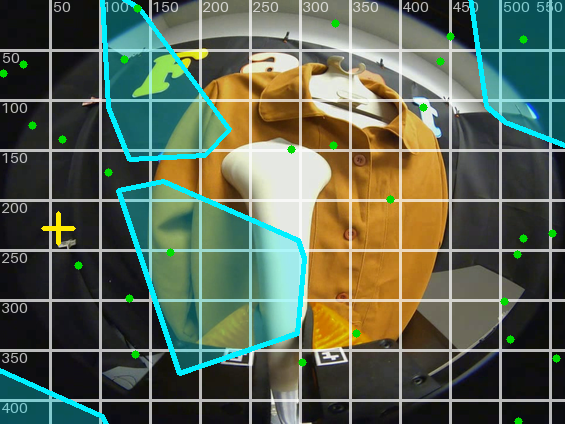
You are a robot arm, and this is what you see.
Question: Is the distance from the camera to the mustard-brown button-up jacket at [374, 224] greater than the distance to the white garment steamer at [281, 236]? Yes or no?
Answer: yes

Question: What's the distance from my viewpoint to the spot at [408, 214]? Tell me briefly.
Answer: The depth is 22.2 centimeters.

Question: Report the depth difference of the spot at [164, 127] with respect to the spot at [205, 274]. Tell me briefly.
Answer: 31.4 centimeters more distance.

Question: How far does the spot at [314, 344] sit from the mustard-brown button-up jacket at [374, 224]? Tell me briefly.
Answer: I get 18.1 centimeters.

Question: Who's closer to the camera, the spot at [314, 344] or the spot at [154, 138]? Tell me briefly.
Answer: The nearer one is the spot at [314, 344].

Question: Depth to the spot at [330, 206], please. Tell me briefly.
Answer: Depth: 20.9 centimeters.

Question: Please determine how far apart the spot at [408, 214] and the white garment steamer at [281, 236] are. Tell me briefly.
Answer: That's roughly 20.2 centimeters.

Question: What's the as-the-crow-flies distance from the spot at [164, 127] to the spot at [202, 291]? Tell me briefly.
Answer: The distance is about 61.7 centimeters.

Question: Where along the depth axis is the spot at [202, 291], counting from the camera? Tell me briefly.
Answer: The spot at [202, 291] sits about 18.3 centimeters away.

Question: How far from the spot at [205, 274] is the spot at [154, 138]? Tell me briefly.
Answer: They're about 59.1 centimeters apart.

